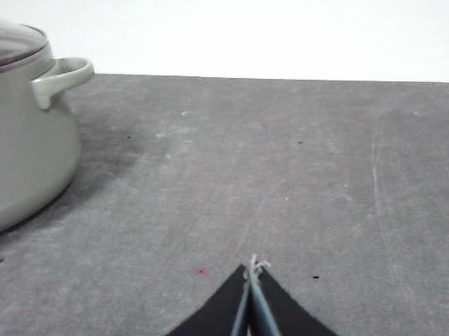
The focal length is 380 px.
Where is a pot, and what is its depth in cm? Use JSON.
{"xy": [30, 140], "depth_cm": 30.0}
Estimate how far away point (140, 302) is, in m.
0.263
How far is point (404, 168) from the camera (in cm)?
43.1
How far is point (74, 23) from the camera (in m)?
0.673
